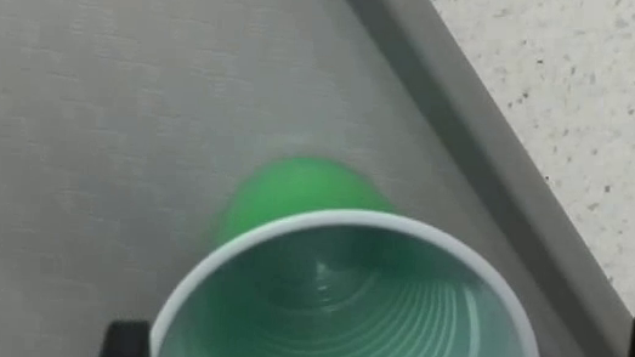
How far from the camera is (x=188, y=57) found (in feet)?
0.976

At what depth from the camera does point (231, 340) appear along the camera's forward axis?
27.0 cm

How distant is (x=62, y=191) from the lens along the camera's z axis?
0.307m

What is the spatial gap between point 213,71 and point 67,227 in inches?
3.04

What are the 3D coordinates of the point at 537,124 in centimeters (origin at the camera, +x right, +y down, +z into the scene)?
(7.4, -1.8, 31.4)

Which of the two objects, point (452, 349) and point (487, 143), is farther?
point (487, 143)

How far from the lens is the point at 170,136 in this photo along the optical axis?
0.304m

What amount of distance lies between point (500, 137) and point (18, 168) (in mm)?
164

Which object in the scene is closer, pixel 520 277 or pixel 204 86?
pixel 204 86

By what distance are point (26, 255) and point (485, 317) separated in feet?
0.565

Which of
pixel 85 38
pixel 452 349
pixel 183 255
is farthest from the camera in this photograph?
pixel 183 255

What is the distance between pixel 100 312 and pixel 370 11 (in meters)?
0.144

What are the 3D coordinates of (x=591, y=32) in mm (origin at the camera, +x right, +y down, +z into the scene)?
(89, -47, 306)

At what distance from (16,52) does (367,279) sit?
0.141 m

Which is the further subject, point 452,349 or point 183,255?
point 183,255

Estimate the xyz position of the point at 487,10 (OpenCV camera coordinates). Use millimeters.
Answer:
(54, -54, 302)

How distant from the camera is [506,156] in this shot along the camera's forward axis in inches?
11.72

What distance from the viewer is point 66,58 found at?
29.5cm

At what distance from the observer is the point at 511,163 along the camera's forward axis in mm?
299

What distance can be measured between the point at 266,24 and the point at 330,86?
0.098ft

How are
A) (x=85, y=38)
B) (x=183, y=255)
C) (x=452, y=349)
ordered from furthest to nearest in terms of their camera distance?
(x=183, y=255), (x=85, y=38), (x=452, y=349)

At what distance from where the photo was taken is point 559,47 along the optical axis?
0.307 metres

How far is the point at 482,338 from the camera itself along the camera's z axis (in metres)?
0.231
